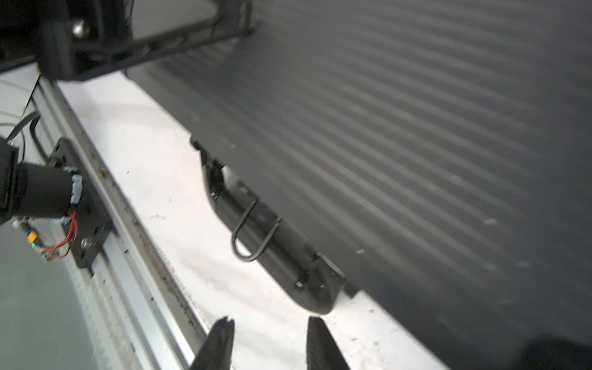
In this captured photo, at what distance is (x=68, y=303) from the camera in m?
0.326

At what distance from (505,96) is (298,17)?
0.306ft

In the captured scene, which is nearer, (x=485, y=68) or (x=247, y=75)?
(x=485, y=68)

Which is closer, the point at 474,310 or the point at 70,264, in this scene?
the point at 474,310

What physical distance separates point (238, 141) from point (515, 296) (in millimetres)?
117

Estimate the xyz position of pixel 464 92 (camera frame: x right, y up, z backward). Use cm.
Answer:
(5.9, 3.0, -10.4)

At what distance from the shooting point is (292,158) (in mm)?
126

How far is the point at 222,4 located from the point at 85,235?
31.3 cm

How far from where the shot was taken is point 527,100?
9.6 centimetres

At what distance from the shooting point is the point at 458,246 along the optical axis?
0.097m

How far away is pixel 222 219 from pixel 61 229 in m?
0.269

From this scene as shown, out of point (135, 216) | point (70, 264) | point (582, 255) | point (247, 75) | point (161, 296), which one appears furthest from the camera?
point (70, 264)

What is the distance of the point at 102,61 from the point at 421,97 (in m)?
0.134

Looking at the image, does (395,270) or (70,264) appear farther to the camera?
(70,264)

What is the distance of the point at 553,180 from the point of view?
9.1 centimetres

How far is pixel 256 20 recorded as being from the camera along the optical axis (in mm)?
149

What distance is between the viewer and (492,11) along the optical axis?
104 mm

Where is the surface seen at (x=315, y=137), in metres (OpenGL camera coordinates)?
(0.008, 0.019, -0.124)

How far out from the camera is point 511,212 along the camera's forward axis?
0.308 feet

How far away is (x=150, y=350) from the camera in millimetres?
257

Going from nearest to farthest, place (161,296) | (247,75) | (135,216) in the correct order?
(247,75) → (161,296) → (135,216)

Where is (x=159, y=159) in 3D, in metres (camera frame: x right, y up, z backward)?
(-0.154, 0.026, -0.301)

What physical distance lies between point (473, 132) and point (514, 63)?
0.024 meters
